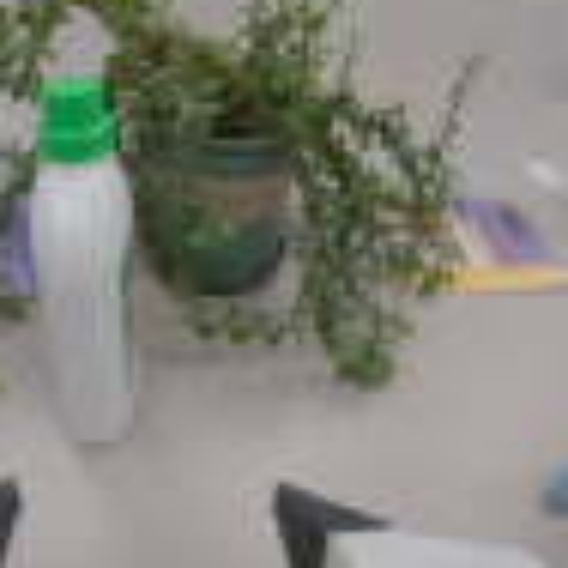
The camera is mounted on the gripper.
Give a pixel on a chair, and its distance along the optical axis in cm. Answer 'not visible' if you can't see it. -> not visible
